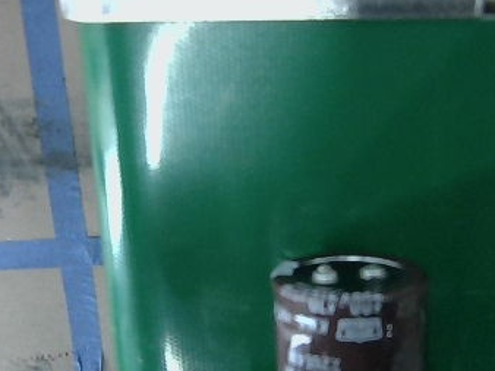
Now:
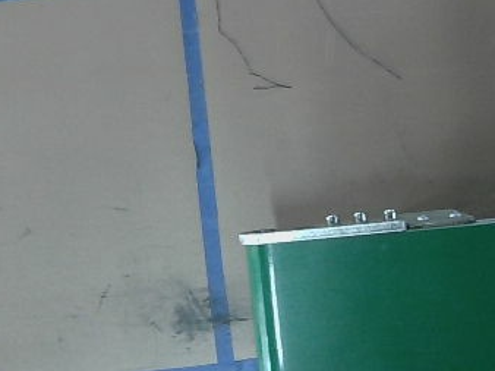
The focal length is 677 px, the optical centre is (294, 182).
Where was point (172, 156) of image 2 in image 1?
out of view
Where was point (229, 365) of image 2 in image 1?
[77, 244]
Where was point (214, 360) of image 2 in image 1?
[50, 232]
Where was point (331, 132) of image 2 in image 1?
out of view
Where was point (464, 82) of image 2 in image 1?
out of view
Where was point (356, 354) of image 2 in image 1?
hidden
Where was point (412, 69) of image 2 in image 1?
out of view
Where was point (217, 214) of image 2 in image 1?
out of view
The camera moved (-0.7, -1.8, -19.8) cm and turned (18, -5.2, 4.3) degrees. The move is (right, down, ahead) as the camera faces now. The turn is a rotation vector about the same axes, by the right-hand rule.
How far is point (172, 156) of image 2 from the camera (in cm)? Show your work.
Match in image 1: out of view, so can't triangulate
Depth by eye: about 40.8 cm
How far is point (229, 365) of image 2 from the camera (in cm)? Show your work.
Match in image 1: (77, 244)
Lens distortion: small
Without the rotation = (77, 244) rotated by (-18, 5.2, -4.3) degrees = (142, 483)
Shift in y = 483 - 365 = 118 px
Pixels from centre = 483 - 182 = 301 px
Depth = (focal length * move down - pixels from centre * move ahead) / shift = (677 * (-1.8) - 301 * (-19.8)) / 118 = (-1218.6 - (-5959.8)) / 118 = 4741.2 / 118 = 40.2 cm
